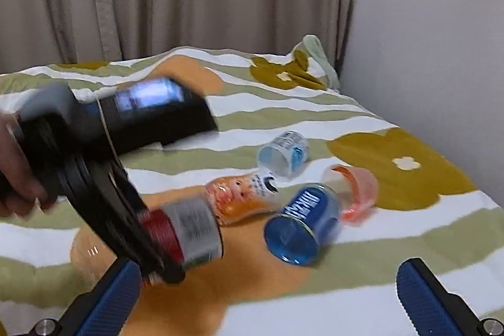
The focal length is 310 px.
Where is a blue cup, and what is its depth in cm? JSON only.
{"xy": [306, 224], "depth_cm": 29.9}
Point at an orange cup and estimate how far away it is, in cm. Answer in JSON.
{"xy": [241, 197], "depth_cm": 35.2}
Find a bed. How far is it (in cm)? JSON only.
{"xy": [315, 331], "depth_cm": 24.2}
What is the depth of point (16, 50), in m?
0.77
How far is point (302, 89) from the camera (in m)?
0.79
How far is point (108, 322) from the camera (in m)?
0.08
